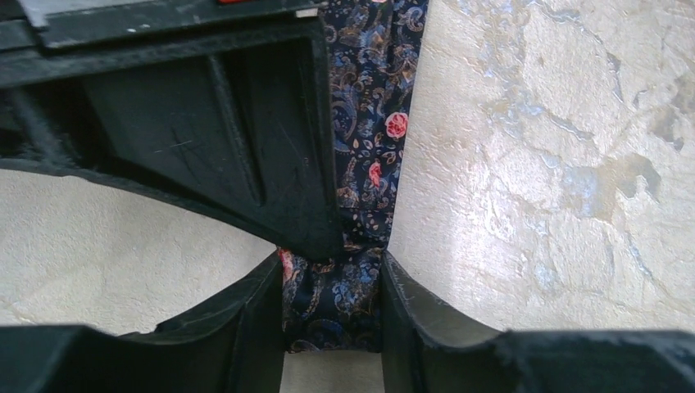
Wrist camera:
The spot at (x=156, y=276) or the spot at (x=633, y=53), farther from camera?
spot at (x=633, y=53)

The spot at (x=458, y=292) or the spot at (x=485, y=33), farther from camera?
spot at (x=485, y=33)

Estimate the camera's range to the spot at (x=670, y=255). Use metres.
0.159

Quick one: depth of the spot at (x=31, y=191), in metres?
0.159

